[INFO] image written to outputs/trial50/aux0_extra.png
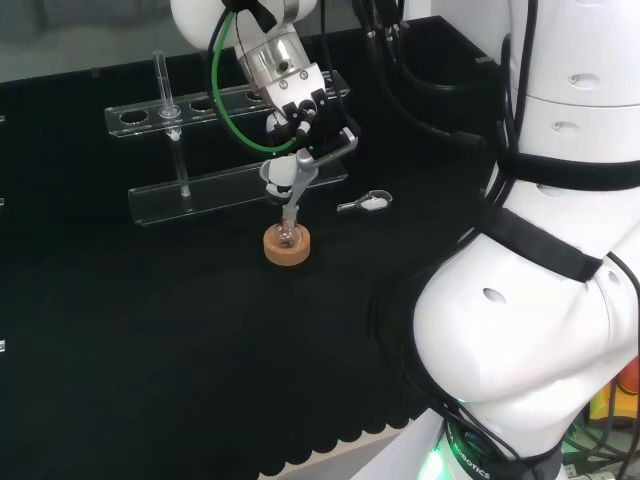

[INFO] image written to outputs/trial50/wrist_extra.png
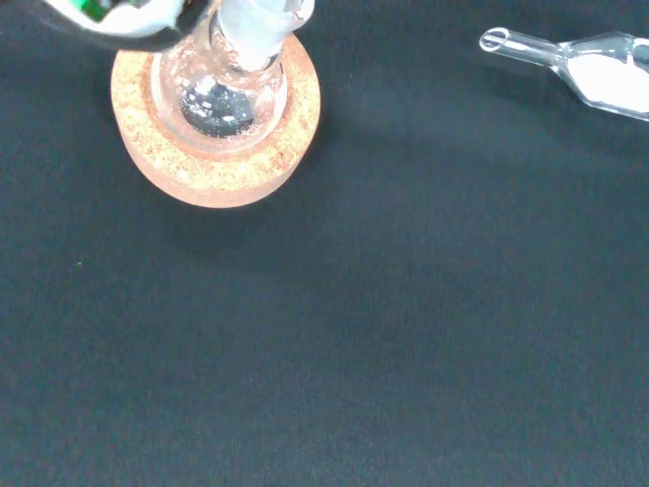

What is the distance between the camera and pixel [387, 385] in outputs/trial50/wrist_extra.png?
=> approx. 0.262 metres
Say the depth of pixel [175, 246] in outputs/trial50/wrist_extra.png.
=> approx. 0.253 metres
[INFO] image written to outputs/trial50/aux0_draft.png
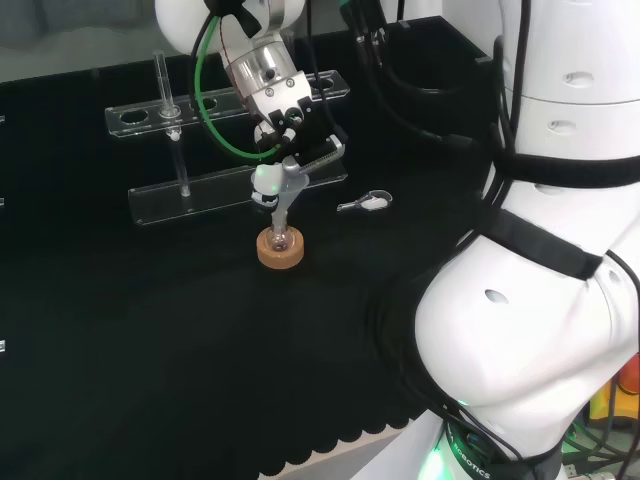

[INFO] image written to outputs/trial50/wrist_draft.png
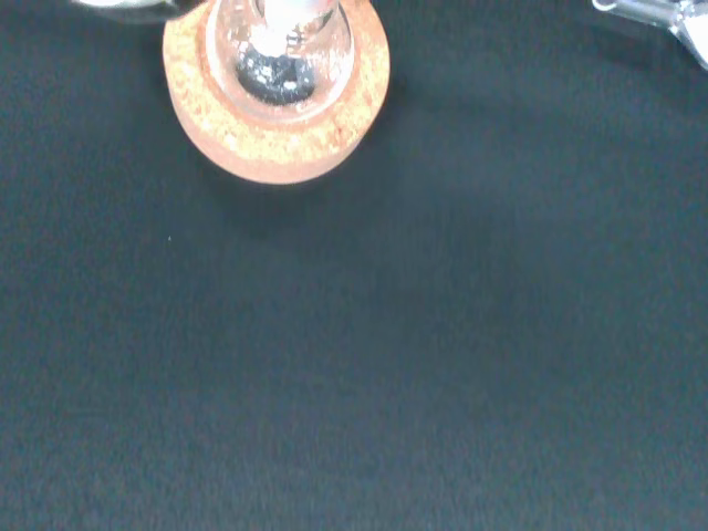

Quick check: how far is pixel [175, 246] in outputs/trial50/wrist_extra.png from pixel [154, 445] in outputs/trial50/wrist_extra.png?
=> approx. 0.078 metres
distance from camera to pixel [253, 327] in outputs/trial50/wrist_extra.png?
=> approx. 0.254 metres
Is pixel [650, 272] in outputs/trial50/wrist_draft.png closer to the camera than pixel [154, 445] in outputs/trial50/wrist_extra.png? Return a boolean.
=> false
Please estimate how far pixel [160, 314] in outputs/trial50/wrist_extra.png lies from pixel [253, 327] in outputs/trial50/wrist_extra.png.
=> approx. 0.037 metres
